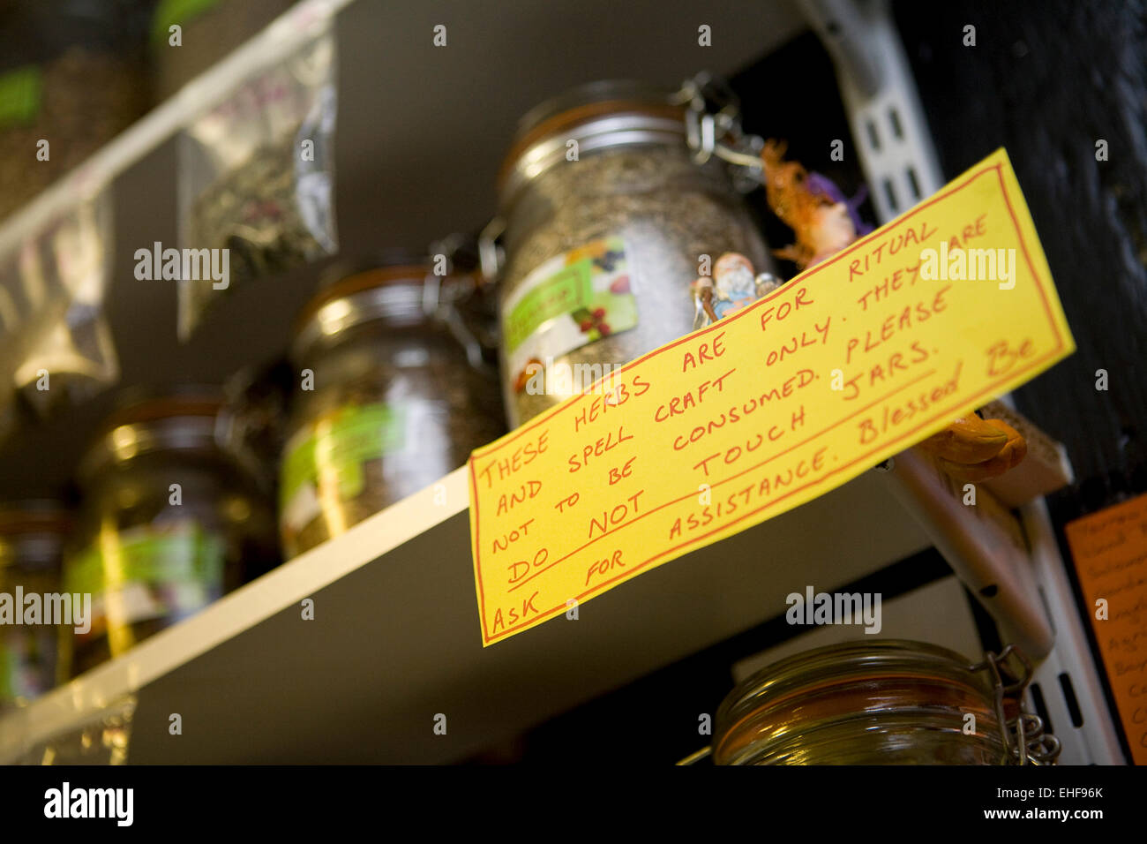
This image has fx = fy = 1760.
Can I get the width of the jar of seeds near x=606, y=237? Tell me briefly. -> 0.109 m or so.
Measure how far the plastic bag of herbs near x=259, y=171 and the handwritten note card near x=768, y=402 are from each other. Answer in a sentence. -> It comes to 0.337 m.
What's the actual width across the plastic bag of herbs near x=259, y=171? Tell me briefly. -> 0.074 m wide.
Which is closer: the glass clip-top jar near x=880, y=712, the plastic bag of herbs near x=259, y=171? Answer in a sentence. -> It looks like the glass clip-top jar is nearer.
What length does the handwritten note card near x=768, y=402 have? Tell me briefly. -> Around 0.203 m long.
